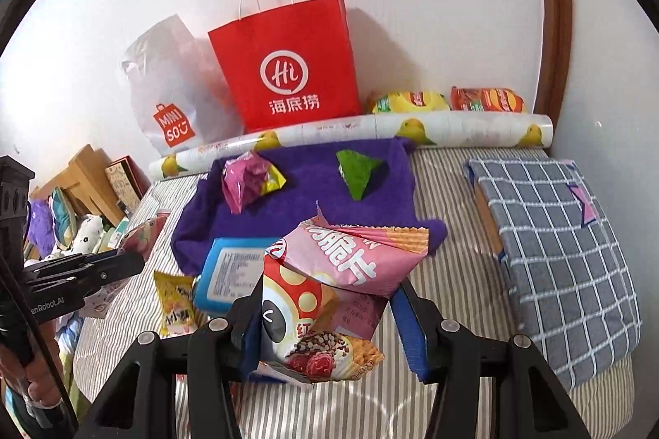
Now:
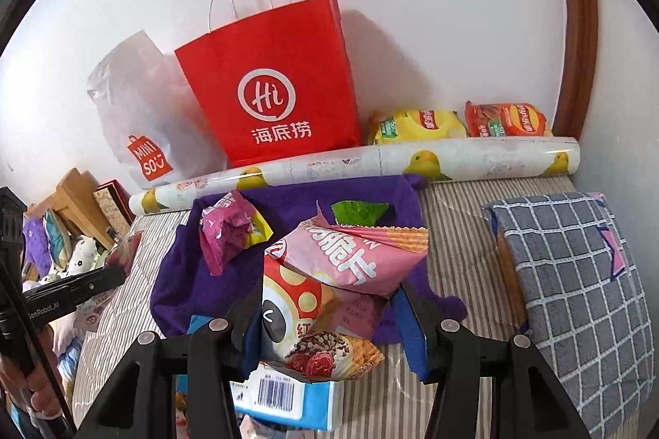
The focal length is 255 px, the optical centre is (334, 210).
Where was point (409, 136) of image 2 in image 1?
[401, 110]
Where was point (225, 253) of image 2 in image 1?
[244, 196]
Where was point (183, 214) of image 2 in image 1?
[201, 176]
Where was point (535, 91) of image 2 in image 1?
[513, 77]
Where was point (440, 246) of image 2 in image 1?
[426, 193]
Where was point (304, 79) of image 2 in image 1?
[315, 61]
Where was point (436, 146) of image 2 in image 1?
[422, 116]
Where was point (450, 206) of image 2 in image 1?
[435, 165]
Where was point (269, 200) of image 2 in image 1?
[282, 159]
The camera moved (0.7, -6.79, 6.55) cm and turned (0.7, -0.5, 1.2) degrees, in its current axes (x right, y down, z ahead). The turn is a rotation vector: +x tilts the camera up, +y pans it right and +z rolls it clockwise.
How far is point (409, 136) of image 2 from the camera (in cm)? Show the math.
In image 1: (401, 110)
Lens distortion: too large to triangulate
Depth ≈ 37.9 cm
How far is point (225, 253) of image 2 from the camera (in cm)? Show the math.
In image 1: (244, 196)
Lens distortion: too large to triangulate
Depth ≈ 29.9 cm
